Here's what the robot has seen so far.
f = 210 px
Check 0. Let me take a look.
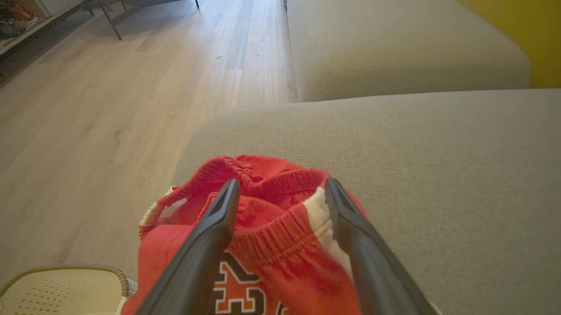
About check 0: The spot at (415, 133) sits 295 mm from the camera.
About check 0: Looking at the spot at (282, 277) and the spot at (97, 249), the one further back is the spot at (97, 249).
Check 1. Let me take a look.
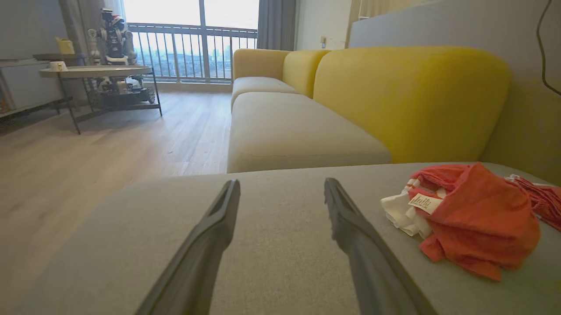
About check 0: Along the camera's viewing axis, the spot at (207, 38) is 1411 mm out.
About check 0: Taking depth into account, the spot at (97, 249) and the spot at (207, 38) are 1363 mm apart.
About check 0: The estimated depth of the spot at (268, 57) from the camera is 1220 mm.
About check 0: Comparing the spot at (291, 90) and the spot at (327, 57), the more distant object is the spot at (291, 90).
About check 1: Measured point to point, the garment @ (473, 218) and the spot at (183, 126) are 2055 mm apart.
